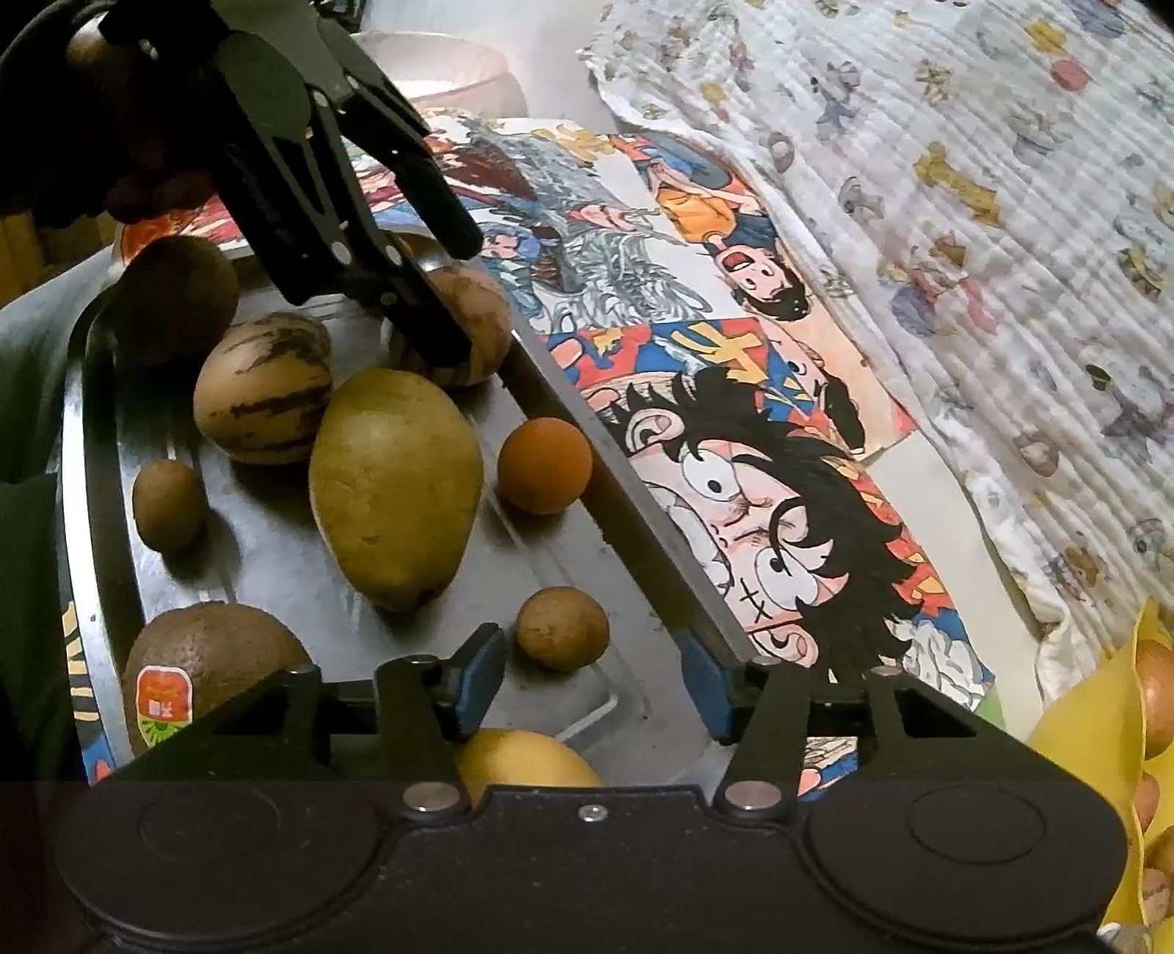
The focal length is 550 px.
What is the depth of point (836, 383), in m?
0.332
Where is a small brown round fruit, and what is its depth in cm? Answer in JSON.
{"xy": [560, 627], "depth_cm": 16.3}
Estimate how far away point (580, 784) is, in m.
0.113
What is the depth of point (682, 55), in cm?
42.5
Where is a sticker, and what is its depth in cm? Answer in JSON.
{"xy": [161, 687], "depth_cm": 8.7}
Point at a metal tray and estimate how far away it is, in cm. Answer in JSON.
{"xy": [625, 710], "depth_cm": 17.6}
